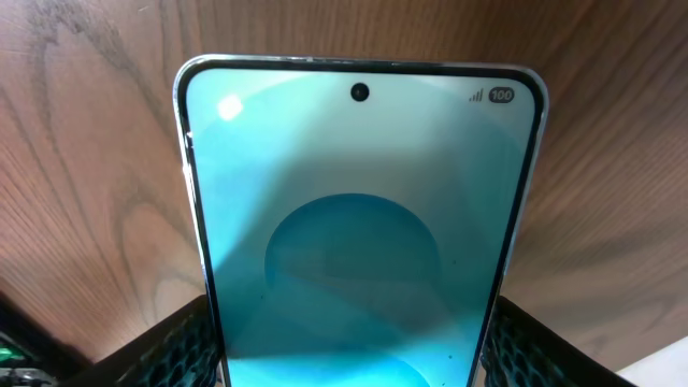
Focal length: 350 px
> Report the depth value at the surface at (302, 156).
The surface at (302, 156) sits about 7.0 cm away.
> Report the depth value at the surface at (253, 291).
The surface at (253, 291) sits about 8.3 cm away.
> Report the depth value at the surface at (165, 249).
The surface at (165, 249) sits about 26.7 cm away.
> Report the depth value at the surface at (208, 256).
The surface at (208, 256) sits about 8.0 cm away.
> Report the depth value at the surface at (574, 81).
The surface at (574, 81) sits about 17.3 cm away.
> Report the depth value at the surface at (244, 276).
The surface at (244, 276) sits about 8.1 cm away.
